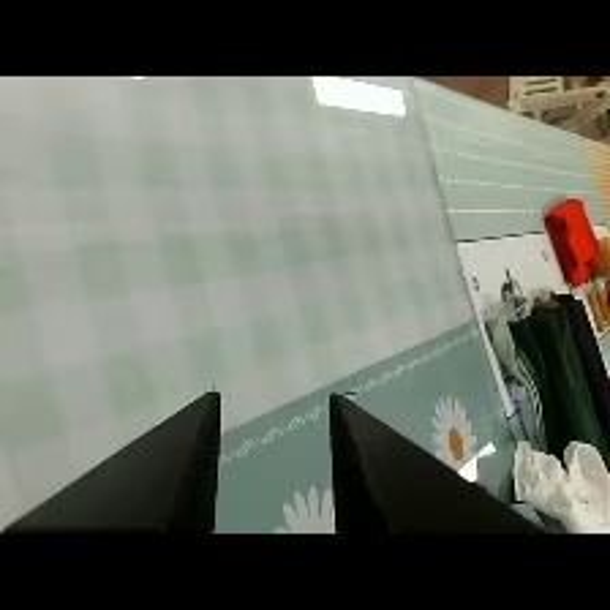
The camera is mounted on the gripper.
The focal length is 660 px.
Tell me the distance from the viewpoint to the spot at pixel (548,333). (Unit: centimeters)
Its depth is about 96.9 cm.
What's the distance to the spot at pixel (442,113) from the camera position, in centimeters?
102.4 cm.
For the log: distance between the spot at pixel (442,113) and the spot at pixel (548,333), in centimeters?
approx 37.7 cm
